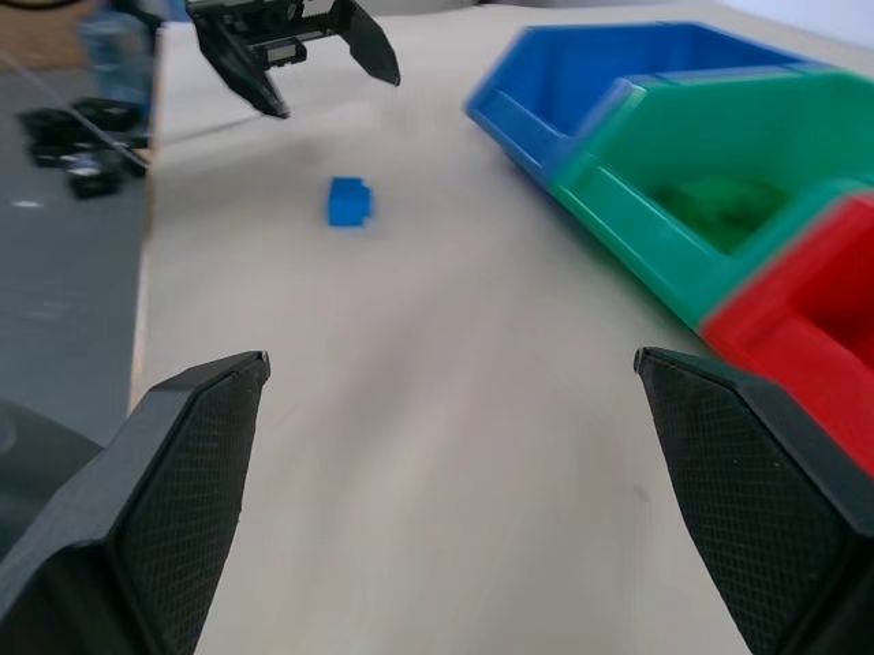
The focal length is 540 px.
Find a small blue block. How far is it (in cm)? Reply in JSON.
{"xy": [350, 198], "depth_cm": 29.4}
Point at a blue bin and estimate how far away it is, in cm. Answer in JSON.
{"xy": [560, 81], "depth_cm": 36.7}
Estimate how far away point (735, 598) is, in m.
0.071
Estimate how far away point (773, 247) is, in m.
0.195
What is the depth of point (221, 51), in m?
0.326
